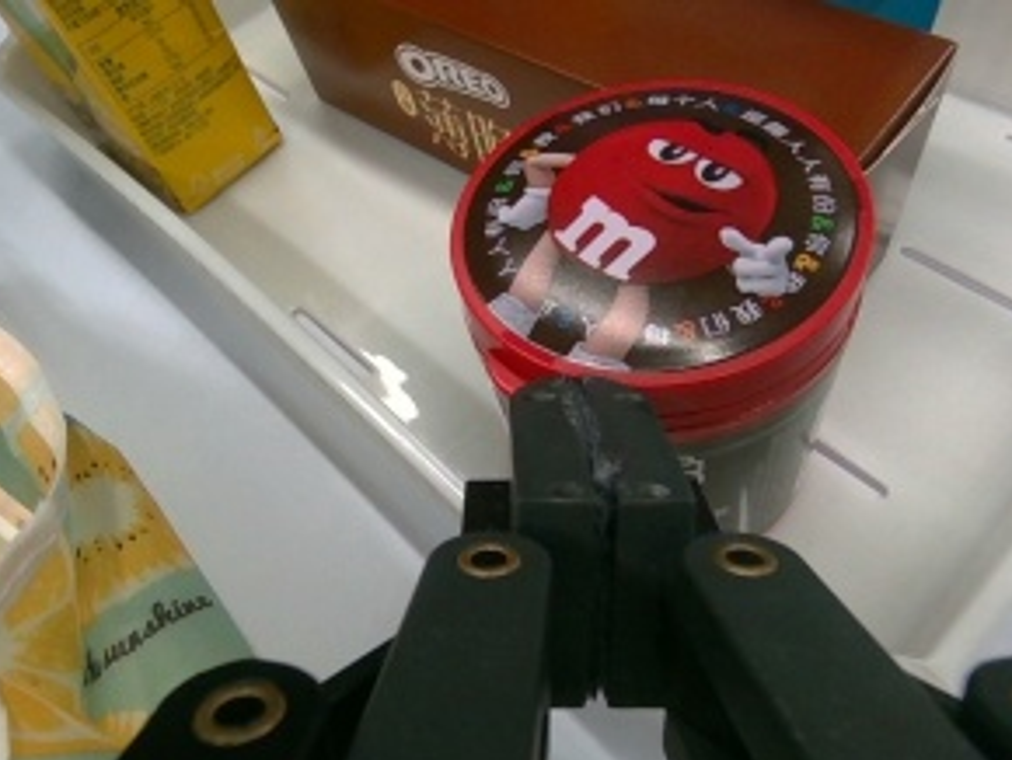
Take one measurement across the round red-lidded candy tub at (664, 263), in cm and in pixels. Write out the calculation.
True size ≈ 6.3 cm
Edges: (457, 208), (842, 344)
Size in the image = √((842 - 457)² + (344 - 208)²) = 408 px
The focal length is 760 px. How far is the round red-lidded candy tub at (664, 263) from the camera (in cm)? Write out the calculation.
Depth = focal length × true size / size in the image = 760 × 6.3 / 408 = 11.7 cm
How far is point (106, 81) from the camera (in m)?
0.20
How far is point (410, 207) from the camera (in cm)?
23.1
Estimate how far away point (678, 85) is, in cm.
13.1
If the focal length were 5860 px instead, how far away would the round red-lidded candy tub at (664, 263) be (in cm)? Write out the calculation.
Depth = focal length × true size / size in the image = 5860 × 6.3 / 408 = 90.5 cm
